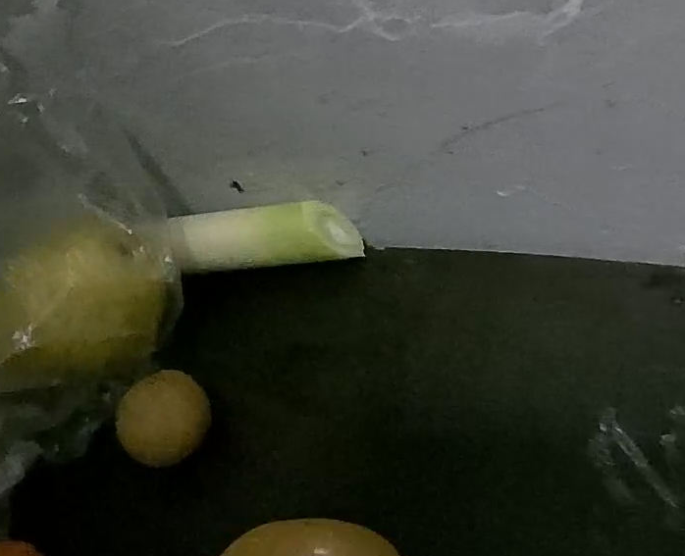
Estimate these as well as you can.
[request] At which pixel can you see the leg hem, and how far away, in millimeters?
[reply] Not in frame
